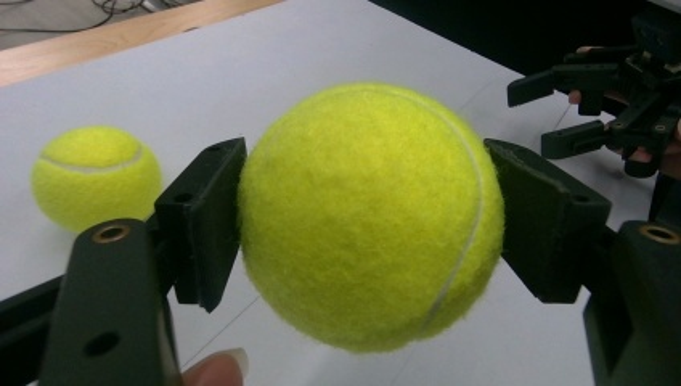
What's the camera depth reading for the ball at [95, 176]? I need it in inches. 7 in.
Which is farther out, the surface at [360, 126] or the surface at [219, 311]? The surface at [219, 311].
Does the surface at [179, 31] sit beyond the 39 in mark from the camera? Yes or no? No.
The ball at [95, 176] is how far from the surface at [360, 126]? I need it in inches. 7 in.
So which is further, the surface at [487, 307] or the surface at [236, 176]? The surface at [487, 307].
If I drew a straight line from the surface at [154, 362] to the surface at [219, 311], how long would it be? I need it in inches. 7 in.
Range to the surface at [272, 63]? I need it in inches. 15 in.
